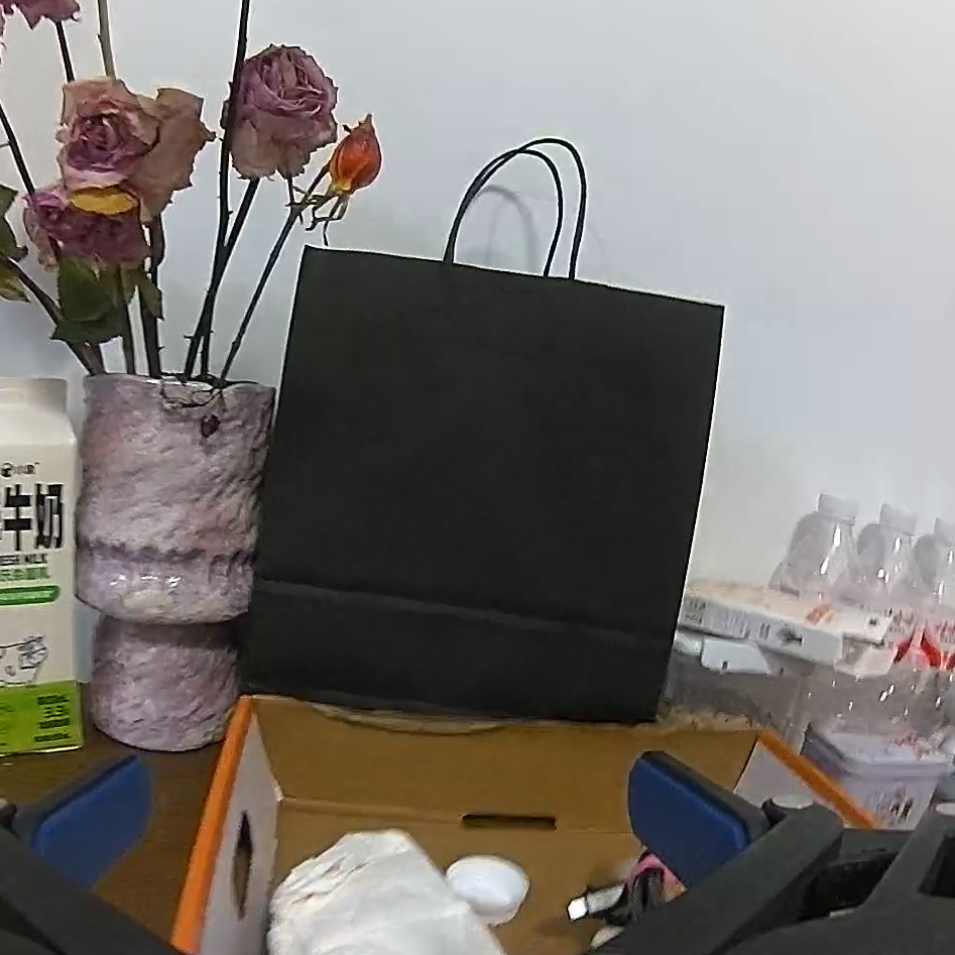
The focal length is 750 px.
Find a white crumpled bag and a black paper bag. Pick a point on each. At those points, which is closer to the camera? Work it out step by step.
White crumpled bag: pixel (383, 899), depth ≈ 27.6 cm
Black paper bag: pixel (484, 505), depth ≈ 42.6 cm
Comparison: 27.6 < 42.6
Closer to the camera: white crumpled bag
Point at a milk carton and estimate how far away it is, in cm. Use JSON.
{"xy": [20, 566], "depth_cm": 40.5}
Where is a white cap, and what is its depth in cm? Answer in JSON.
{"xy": [488, 887], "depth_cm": 34.1}
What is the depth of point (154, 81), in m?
0.477
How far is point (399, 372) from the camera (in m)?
0.416
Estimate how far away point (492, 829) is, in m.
0.427
